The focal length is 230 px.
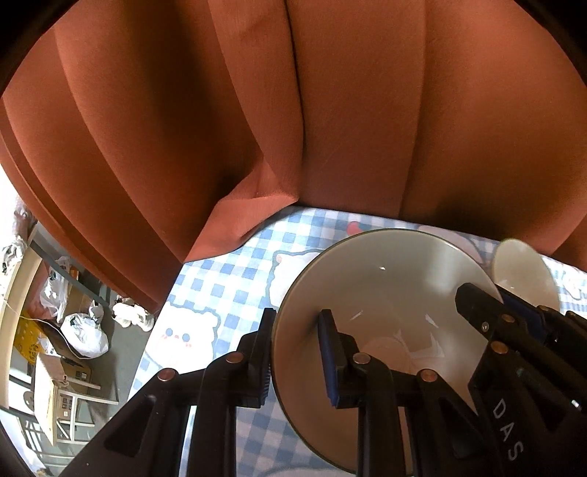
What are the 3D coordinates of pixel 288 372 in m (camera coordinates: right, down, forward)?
(-0.003, 0.054, 0.095)

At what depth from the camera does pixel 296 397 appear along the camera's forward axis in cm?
8.9

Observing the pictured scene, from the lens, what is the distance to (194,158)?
9.97 inches

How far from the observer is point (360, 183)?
0.23m

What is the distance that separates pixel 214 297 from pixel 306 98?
216mm

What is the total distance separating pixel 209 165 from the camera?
275 mm

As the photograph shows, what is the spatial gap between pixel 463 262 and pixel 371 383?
8.8 centimetres

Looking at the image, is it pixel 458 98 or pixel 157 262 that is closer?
pixel 458 98

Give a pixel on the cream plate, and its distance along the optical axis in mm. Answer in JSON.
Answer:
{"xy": [396, 294], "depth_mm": 132}

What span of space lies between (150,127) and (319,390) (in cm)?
29.0

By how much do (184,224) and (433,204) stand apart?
343 mm

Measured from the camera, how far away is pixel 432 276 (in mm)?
118

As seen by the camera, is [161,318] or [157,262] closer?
[161,318]

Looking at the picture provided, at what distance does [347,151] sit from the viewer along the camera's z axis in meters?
0.19

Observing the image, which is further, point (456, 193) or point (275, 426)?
point (456, 193)

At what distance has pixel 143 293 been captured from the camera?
64.1 centimetres

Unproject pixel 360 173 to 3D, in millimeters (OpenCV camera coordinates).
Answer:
(67, -86, 217)

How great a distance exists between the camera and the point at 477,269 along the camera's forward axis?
9.5 centimetres
